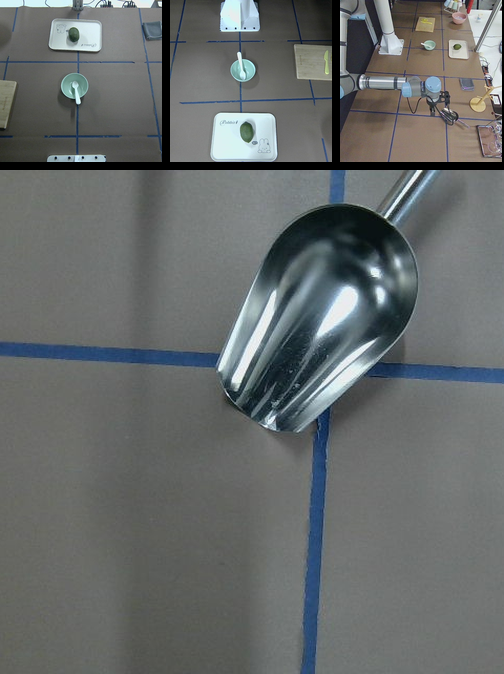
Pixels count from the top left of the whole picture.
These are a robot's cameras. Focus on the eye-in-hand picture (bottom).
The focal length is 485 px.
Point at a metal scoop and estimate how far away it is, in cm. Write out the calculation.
Pixel: (321, 317)
Edge pixels: (264, 259), (407, 325)
Span in the image = √((407 − 264)² + (325 − 259)²) = 157 px
Real span ≈ 9.8 cm
Depth = focal length × real span / span in the image = 485 × 9.8 / 157 = 30.3 cm
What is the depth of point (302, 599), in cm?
33.1
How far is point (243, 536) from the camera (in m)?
0.333
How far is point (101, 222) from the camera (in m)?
0.341
